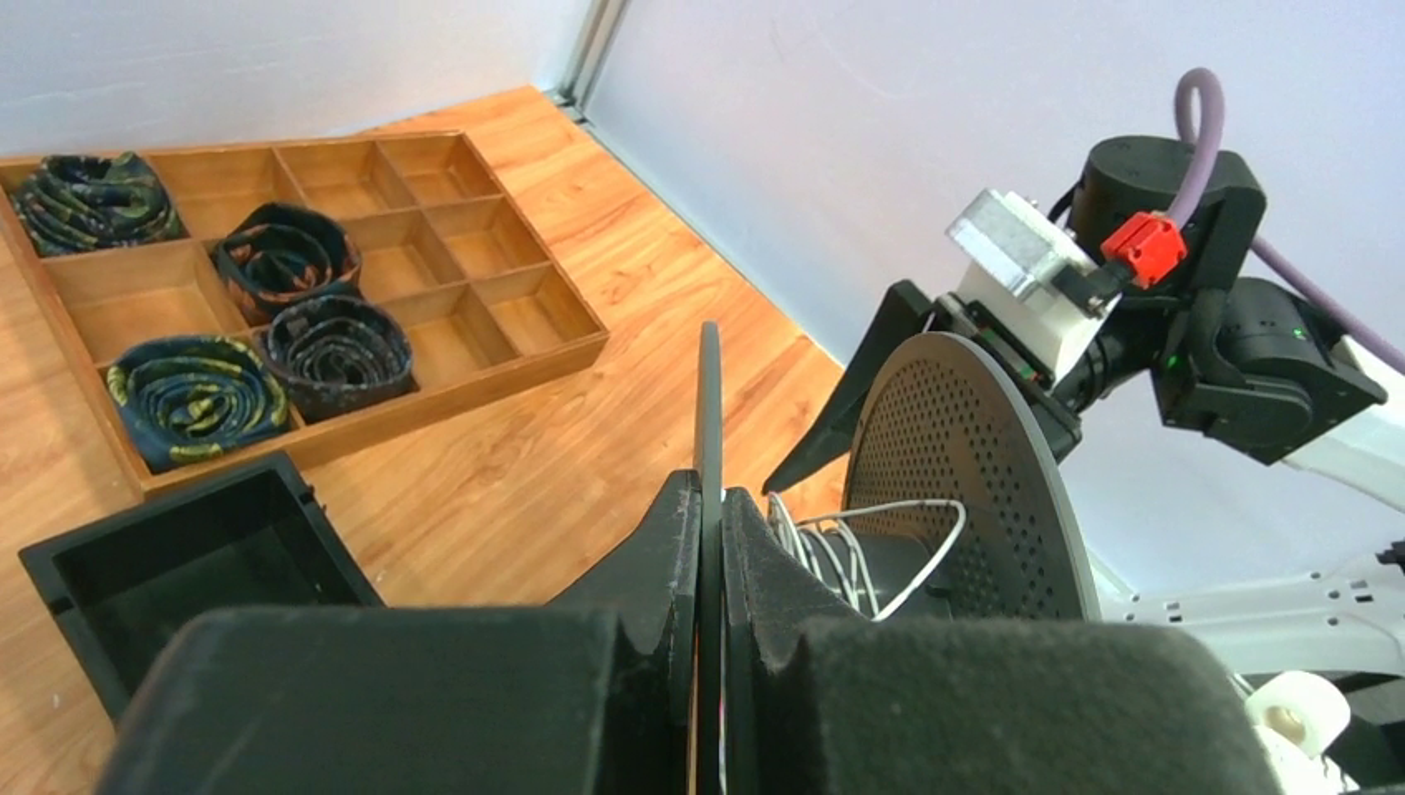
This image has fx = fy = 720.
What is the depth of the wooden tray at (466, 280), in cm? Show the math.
Actual span ≈ 35.4 cm
Edge pixels: (70, 365), (515, 205)
Span in the image = √((515 − 70)² + (365 − 205)²) = 473 px
Depth = focal length × actual span / span in the image = 720 × 35.4 / 473 = 53.9 cm
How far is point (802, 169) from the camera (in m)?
0.82
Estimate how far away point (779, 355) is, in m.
0.80
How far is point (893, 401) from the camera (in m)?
0.21
